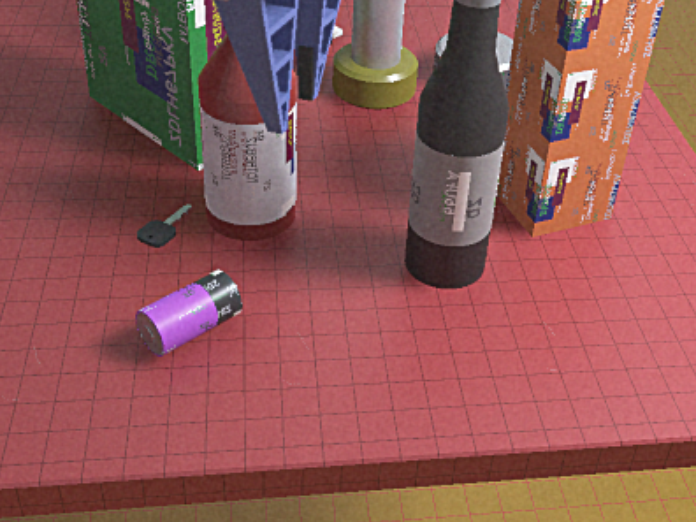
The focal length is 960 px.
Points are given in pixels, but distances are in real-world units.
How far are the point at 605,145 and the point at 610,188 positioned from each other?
47mm

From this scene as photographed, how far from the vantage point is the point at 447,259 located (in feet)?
2.218

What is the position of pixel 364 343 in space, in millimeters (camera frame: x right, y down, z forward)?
(12, 55, 651)

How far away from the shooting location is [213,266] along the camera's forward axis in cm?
70.5

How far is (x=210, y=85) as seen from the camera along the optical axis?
25.87 inches

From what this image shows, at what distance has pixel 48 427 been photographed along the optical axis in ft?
1.939

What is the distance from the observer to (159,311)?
621 millimetres

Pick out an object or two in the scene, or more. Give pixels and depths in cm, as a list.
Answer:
- battery [188, 313]: 62.7 cm
- box [575, 87]: 65.9 cm
- bottle [243, 153]: 67.7 cm

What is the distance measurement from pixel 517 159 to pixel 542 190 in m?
0.037

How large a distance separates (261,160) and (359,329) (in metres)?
0.138

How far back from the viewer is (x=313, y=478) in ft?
1.914

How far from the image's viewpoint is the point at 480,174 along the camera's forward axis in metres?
0.632

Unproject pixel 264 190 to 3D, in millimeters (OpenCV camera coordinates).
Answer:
(-60, -51, 701)

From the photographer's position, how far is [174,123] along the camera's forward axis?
2.579ft
